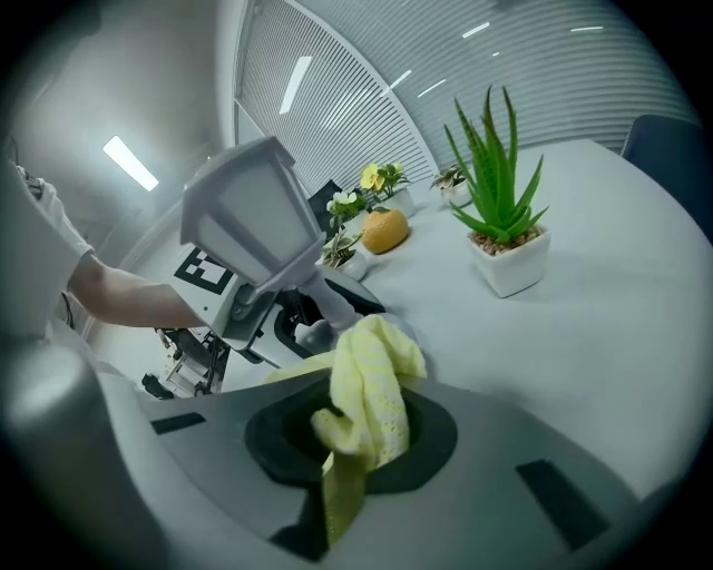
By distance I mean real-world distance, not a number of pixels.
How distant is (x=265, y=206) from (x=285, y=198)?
0.42 inches

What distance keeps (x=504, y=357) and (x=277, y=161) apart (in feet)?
0.56

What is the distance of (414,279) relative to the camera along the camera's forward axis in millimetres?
202

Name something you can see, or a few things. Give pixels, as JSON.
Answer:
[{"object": "soft yellow cloth", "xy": [362, 402]}]

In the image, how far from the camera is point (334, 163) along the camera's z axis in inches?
37.83

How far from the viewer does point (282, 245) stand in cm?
7.7

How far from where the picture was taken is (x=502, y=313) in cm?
10.4

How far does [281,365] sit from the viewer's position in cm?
12.5

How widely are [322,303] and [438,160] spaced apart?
806mm

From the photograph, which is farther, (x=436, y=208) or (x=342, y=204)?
(x=342, y=204)

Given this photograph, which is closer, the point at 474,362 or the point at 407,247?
the point at 474,362

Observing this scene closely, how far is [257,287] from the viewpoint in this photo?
0.301ft

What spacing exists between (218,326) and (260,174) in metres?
0.12

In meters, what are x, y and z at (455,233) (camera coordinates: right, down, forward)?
(0.151, -0.074, 0.223)

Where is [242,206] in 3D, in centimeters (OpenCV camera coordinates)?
(-4.8, -3.3, 6.1)

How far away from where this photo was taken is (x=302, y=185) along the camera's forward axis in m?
1.40

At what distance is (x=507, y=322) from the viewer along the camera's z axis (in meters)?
0.10

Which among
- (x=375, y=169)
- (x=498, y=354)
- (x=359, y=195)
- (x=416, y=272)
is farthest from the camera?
(x=359, y=195)
